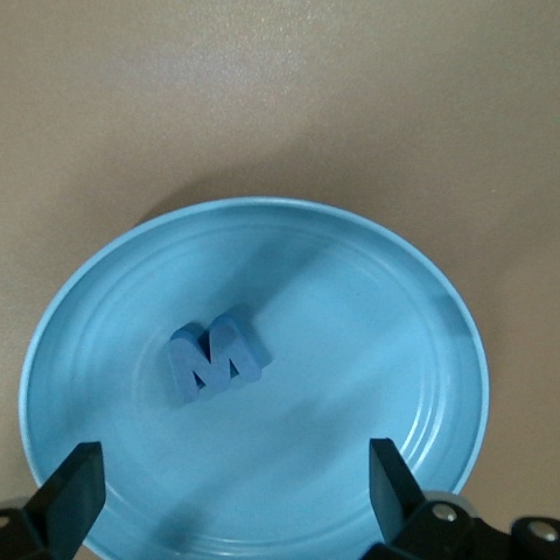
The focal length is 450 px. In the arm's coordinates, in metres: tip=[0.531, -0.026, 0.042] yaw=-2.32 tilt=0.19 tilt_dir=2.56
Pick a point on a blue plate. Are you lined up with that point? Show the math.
Blue plate: pixel (247, 471)
Where the gripper would land: (239, 381)
Error right in the picture ≈ 0.003 m
Error up in the picture ≈ -0.050 m
Picture right, in the arm's axes = (cos(yaw), sin(yaw)) = (cos(-2.32), sin(-2.32)) = (-0.681, -0.732)
Picture up, in the arm's axes = (-sin(yaw), cos(yaw)) = (0.732, -0.681)
Move = error right × picture right + error up × picture up = 0.003 × (-0.681, -0.732) + (-0.050) × (0.732, -0.681) = (-0.039, 0.032) m
New position = tip + move = (0.531, -0.026) + (-0.039, 0.032) = (0.492, 0.006) m
Length of the move = √((-0.039)² + 0.032²) = 0.050 m
Lined up (within 0.02 m)? 0.050 ≥ 0.02, so no
